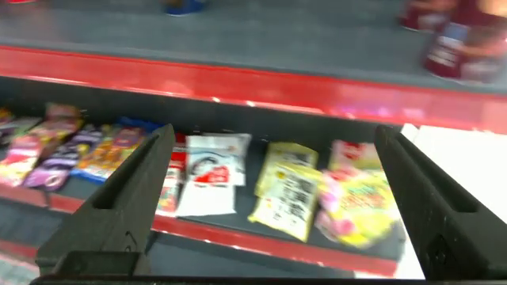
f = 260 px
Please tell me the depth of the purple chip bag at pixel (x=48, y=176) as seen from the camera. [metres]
Looks like 0.697 metres.
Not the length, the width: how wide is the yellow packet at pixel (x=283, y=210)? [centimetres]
About 12.7 centimetres across.
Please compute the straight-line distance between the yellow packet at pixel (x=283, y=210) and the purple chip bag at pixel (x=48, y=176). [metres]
My estimate is 0.636 metres.
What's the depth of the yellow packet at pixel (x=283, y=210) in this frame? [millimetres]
The depth is 606 millimetres.
